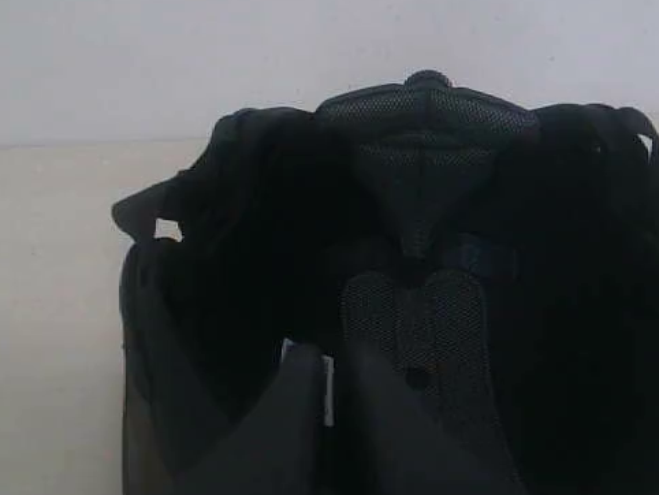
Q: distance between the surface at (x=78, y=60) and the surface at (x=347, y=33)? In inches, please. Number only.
9.9
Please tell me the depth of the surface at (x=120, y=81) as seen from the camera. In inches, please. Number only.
25.1
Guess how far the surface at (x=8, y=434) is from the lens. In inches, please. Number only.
14.2
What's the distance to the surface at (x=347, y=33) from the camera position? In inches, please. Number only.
25.6
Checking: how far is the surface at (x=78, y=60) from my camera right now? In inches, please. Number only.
24.4
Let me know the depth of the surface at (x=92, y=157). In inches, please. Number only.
25.5
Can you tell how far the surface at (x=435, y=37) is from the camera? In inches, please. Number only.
26.2
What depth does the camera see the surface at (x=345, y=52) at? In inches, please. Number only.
26.0
